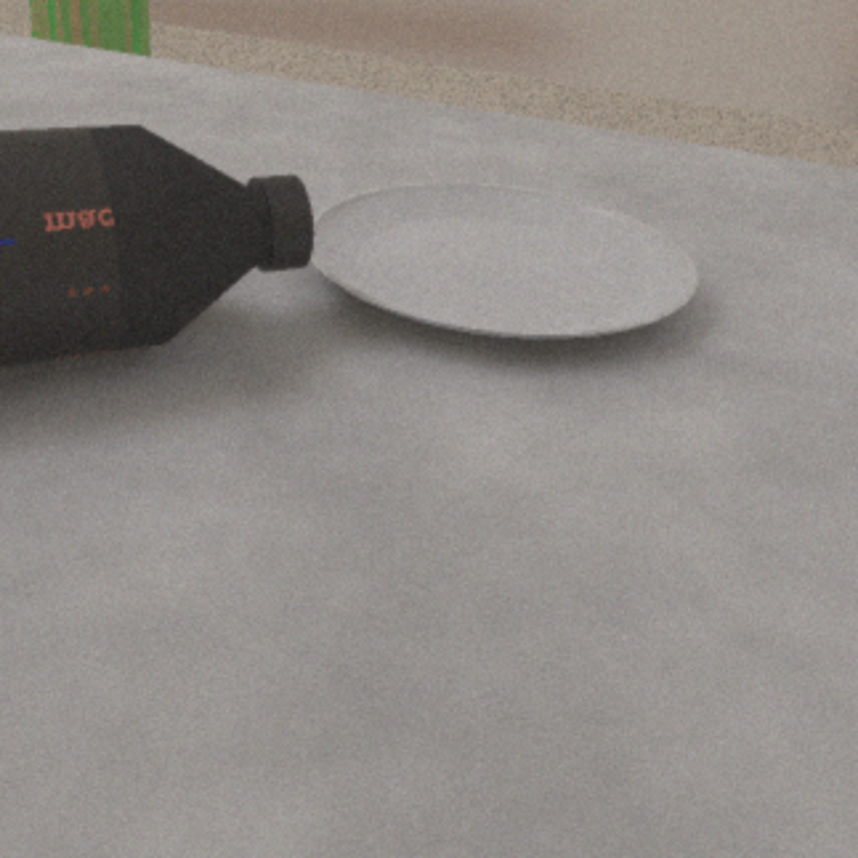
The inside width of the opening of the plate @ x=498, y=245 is 14.0 centimetres.
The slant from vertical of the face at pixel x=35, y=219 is 35 degrees.
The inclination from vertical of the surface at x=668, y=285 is 63 degrees.
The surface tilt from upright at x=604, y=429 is 90 degrees.
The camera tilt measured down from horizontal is 32 degrees.
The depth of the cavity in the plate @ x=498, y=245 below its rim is 0.9 centimetres.
